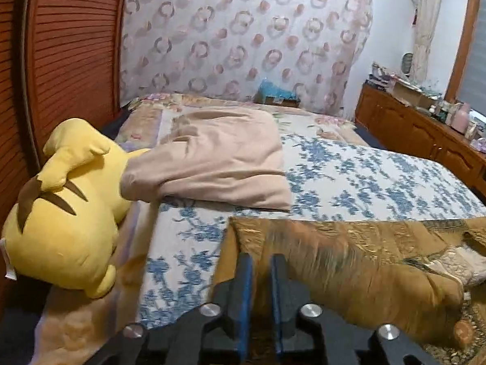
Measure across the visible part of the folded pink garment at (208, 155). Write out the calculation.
True size ≈ 18.2 cm
Edges: (146, 151), (283, 160)
Size in the image = √((283 − 146)² + (160 − 151)²) = 137 px
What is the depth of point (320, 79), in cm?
206.6
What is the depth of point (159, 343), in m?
0.061
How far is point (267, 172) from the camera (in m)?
0.306
